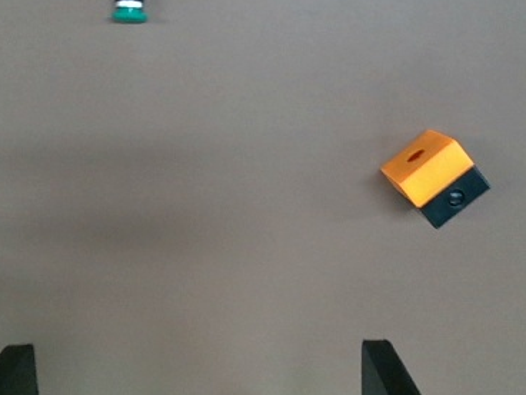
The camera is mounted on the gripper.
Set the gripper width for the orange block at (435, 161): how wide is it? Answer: The orange block at (435, 161): about 7.5 centimetres.
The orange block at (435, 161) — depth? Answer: Its depth is about 55.2 centimetres.
